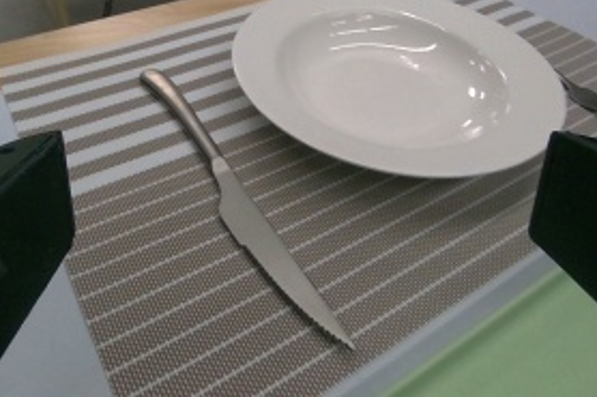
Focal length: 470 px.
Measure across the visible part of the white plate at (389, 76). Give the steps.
Actual size ≈ 20.5 cm
Edges: (234, 44), (562, 120)
Size in the image = √((562 - 234)² + (120 - 44)²) = 337 px
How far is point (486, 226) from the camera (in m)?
0.256
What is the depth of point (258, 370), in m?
0.197
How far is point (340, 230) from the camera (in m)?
0.250
